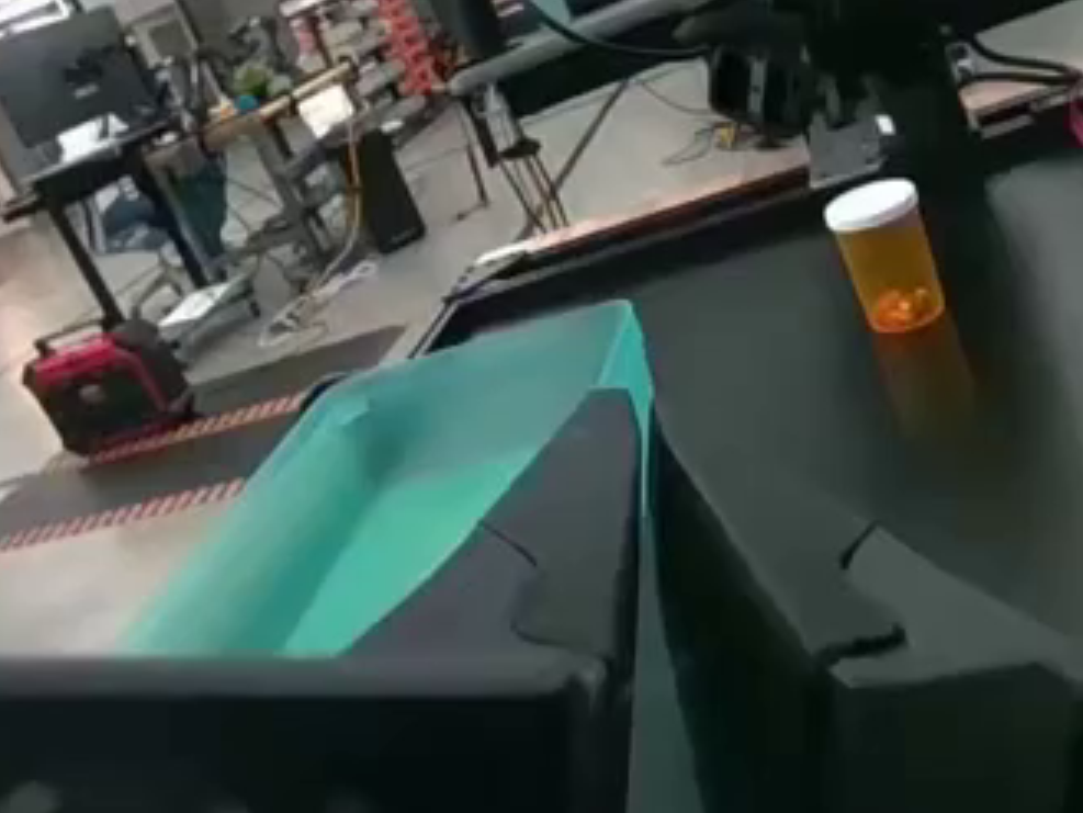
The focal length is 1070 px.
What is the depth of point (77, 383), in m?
3.163
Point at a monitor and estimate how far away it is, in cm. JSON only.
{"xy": [64, 74], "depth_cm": 365.6}
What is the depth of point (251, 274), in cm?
370.8
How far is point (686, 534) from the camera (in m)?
0.085
